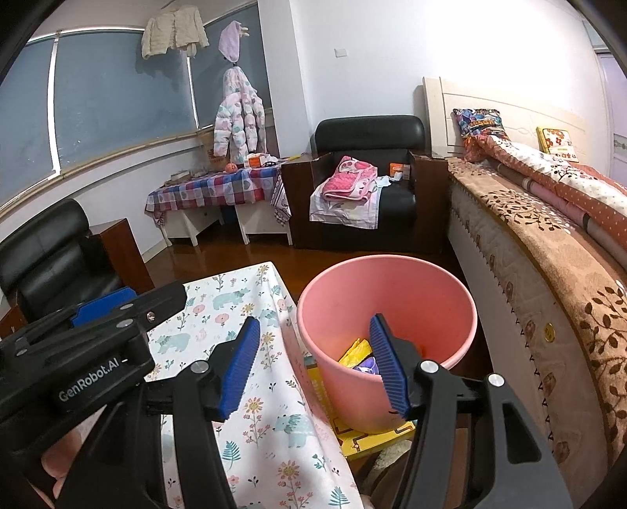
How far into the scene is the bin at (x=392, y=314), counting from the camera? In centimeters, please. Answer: It's about 40.4 centimeters away.
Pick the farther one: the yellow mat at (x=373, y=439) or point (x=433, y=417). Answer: That would be the yellow mat at (x=373, y=439).
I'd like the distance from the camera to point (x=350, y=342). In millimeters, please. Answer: Roughly 438 millimeters from the viewpoint.
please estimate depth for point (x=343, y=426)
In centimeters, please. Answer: 35.1 centimeters.
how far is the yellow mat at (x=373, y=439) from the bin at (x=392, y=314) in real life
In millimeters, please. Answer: Looks like 232 millimeters.
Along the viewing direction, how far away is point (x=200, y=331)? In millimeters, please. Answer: 329 millimeters, roughly.
